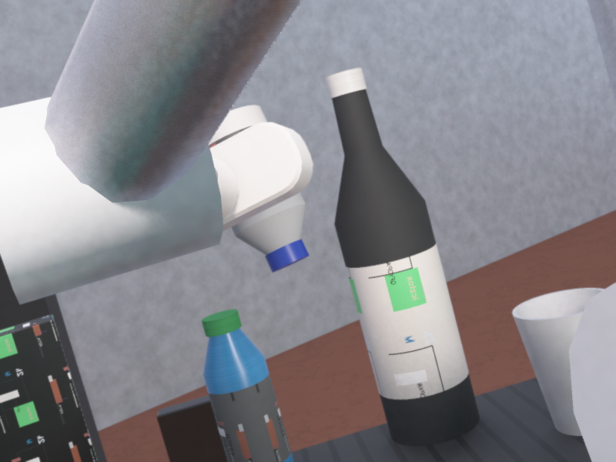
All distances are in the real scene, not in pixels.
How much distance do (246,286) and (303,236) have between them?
1.227ft

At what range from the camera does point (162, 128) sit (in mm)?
279

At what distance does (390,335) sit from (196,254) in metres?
2.76

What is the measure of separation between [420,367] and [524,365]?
6.642 ft

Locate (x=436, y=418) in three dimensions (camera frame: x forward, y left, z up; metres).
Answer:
(0.603, -0.101, -0.147)

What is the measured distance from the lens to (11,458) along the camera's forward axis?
56.5 centimetres

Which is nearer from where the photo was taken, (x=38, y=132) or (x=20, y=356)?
(x=38, y=132)

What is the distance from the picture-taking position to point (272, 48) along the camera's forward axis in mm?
3553

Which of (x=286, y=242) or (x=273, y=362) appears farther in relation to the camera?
(x=273, y=362)

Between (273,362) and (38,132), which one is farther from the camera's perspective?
(273,362)

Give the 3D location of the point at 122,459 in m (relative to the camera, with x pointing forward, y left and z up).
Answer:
(2.640, 0.640, -0.785)

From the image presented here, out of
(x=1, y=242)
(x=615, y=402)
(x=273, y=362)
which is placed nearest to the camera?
(x=615, y=402)

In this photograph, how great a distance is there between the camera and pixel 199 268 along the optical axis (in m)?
3.31

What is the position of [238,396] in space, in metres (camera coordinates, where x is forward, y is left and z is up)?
(0.598, 0.054, -0.129)

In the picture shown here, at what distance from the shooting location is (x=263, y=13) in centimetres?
25.0

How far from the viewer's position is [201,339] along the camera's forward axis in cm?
329.6

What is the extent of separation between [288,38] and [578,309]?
3.17 meters

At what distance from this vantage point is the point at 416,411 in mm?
605

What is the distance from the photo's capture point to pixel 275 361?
337.3cm

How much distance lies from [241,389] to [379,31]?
3500 mm

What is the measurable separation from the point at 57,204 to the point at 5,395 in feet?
1.06

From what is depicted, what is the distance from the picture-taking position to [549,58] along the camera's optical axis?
14.874ft

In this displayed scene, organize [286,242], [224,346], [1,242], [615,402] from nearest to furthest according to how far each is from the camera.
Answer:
[615,402] → [1,242] → [286,242] → [224,346]
